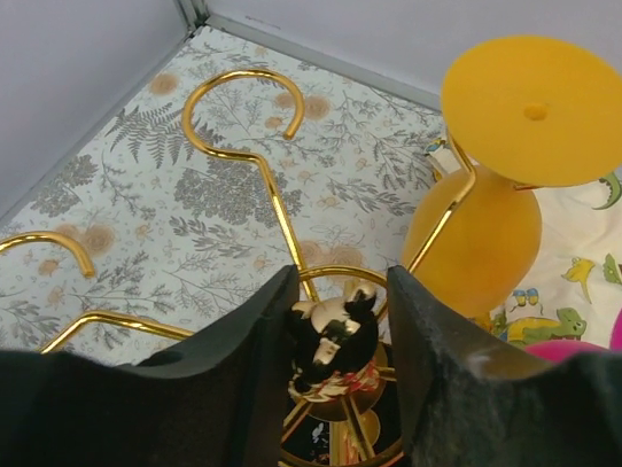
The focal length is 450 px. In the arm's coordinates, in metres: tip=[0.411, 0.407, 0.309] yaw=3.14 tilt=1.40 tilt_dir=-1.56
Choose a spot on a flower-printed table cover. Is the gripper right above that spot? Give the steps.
Flower-printed table cover: at (175, 224)
Going straight down, the gripper lands at: (365, 402)
Offset right in the picture ≈ -0.210 m
Offset up in the picture ≈ 0.188 m
Picture right, in the arm's axes = (cos(yaw), sin(yaw)) = (cos(3.14), sin(3.14)) = (-1.000, 0.002)
Picture up, in the arm's axes = (-sin(yaw), cos(yaw)) = (-0.002, -1.000)
Move = offset right · picture right + offset up · picture up = -0.210 · (-1.000, 0.002) + 0.188 · (-0.002, -1.000) = (0.210, -0.188) m
New position = tip + move = (0.411, 0.407) + (0.210, -0.188) = (0.621, 0.219) m
Length of the move = √(0.210² + (-0.188)²) = 0.282 m
Lined up (within 0.02 m)? 0.282 ≥ 0.02, so no
